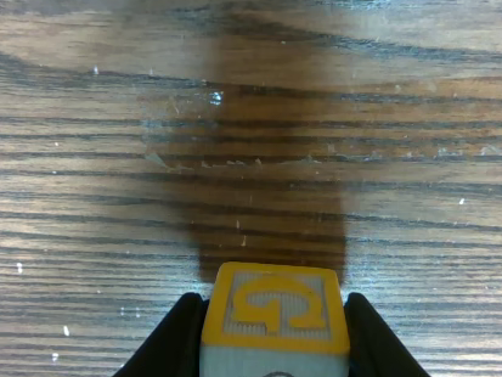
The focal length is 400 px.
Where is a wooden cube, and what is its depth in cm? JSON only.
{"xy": [275, 339], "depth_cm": 7.7}
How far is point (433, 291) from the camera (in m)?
0.105
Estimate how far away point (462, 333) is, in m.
0.110
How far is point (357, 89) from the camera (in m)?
0.088
